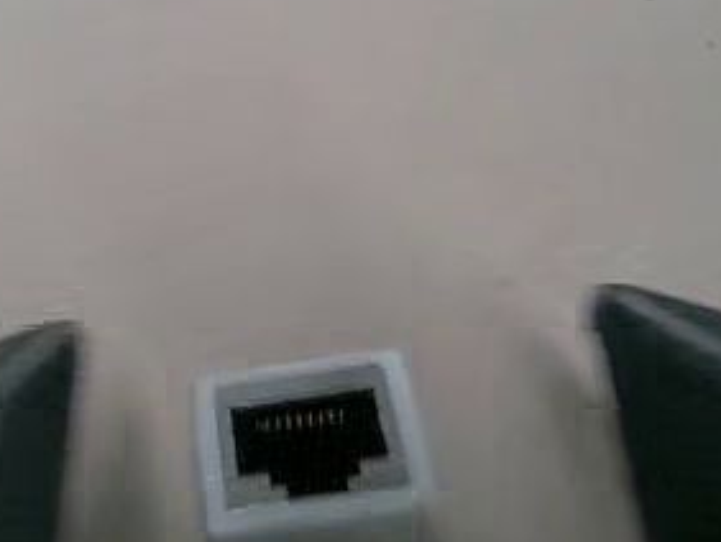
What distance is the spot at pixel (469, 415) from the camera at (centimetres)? About 11.9 centimetres
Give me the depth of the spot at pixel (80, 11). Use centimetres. About 18.1 centimetres
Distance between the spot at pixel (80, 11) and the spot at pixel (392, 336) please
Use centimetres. About 9.4 centimetres
